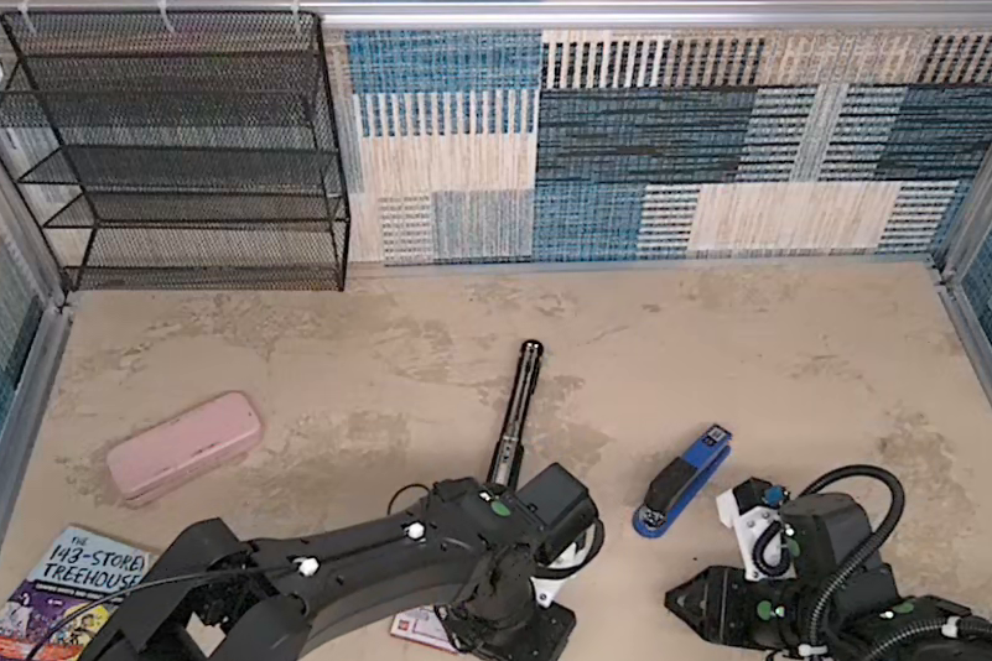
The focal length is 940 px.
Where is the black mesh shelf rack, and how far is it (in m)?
(161, 151), 1.127 m
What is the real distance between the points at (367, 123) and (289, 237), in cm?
20.6
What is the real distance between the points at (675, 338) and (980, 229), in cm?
43.8
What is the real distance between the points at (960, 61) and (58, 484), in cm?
112.0
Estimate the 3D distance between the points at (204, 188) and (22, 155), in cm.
21.1
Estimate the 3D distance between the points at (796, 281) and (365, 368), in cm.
57.6
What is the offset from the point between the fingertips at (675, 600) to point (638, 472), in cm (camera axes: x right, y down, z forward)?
-1.1, -10.7, 14.1
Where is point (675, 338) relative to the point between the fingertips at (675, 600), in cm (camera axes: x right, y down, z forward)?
5.9, -25.9, 27.2
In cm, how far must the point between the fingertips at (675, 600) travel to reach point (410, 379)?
40.9
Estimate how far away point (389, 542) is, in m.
0.59
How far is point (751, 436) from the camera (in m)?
1.07
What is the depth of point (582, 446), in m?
1.07
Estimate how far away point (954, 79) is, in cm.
108.9
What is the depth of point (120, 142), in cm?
111.9
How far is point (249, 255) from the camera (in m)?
1.26
